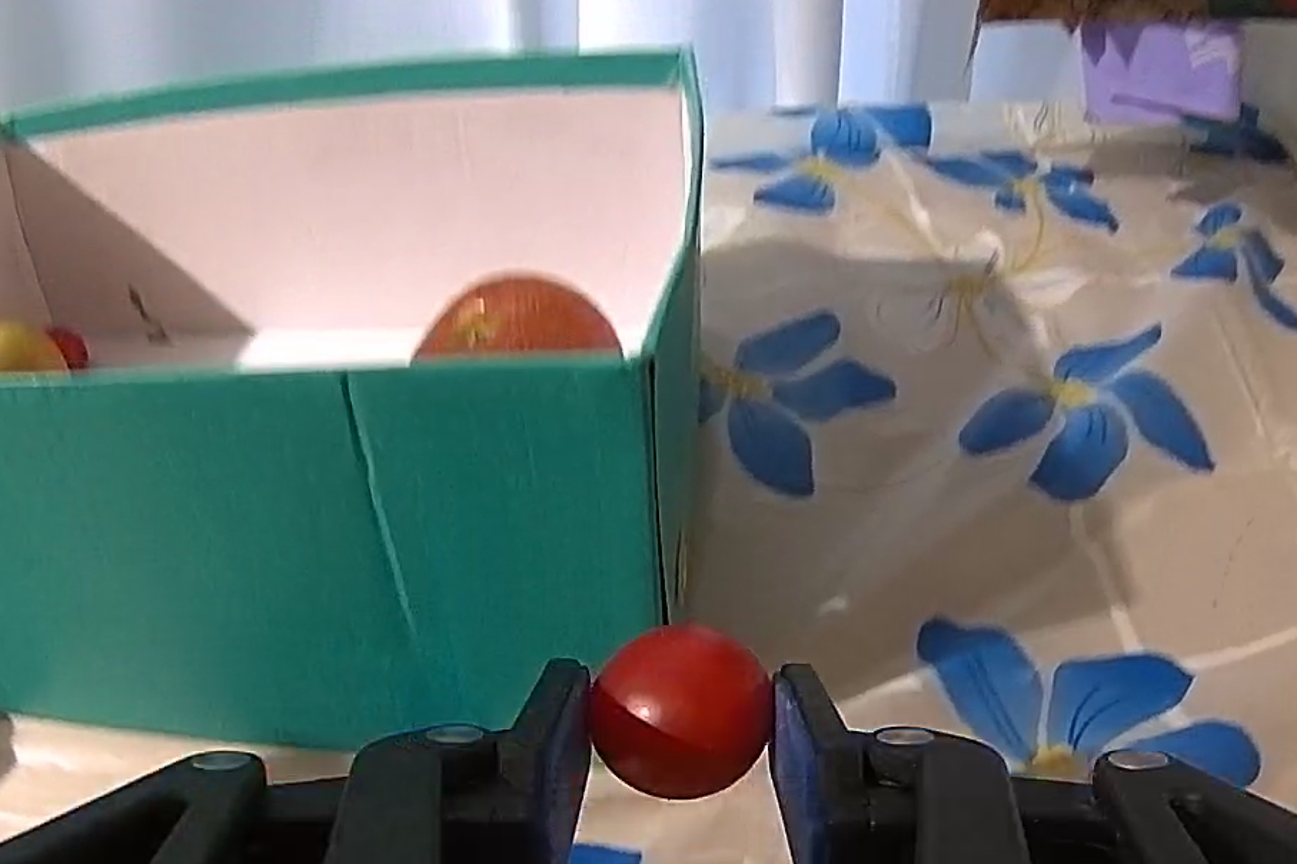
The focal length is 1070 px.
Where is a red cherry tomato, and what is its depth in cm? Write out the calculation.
Location: (681, 730)
Endpoints: (680, 625), (680, 800)
Span in pixels = 800 - 625 = 175 px
Real span ≈ 2.2 cm
Depth = focal length · real span / span in pixels = 1070 · 2.2 / 175 = 13.5 cm
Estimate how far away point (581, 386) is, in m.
0.176
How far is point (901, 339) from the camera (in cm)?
38.8
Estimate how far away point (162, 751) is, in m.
0.236
